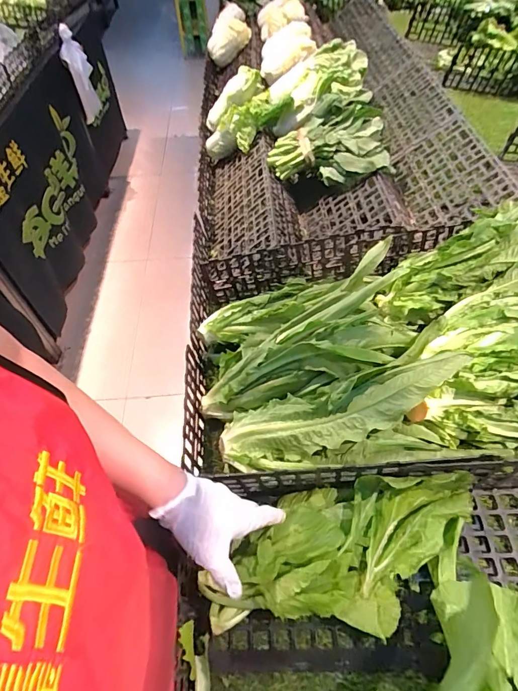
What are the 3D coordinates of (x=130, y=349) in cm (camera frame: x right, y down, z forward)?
(-65.9, 2.2, 199.4)

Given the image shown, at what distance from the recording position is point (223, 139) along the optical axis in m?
0.98

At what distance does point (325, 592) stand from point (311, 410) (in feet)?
0.69

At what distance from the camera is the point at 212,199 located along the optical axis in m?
0.98

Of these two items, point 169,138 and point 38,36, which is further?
point 169,138

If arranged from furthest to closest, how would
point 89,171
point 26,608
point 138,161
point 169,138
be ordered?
point 169,138
point 138,161
point 89,171
point 26,608

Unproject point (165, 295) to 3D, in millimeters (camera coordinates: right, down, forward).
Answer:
(-485, -259, 2009)

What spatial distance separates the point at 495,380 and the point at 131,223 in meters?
2.05

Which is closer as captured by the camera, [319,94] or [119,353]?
[319,94]

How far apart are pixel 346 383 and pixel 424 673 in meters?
0.33

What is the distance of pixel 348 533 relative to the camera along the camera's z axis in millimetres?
467

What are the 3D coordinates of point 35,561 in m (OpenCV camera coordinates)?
(-0.108, 0.105, 0.188)

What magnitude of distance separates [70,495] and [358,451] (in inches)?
13.88

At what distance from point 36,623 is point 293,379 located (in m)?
0.45

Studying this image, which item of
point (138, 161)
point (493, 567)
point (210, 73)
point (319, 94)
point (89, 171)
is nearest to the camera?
point (493, 567)

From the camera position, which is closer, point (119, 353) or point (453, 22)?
point (453, 22)

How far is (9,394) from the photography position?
21.6 cm

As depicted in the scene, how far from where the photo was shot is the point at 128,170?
2.18m

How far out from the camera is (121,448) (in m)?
0.38

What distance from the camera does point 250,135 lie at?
0.93 m

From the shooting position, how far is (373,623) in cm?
42.4

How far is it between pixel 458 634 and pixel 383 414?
233 millimetres

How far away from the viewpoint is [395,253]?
69.1 centimetres
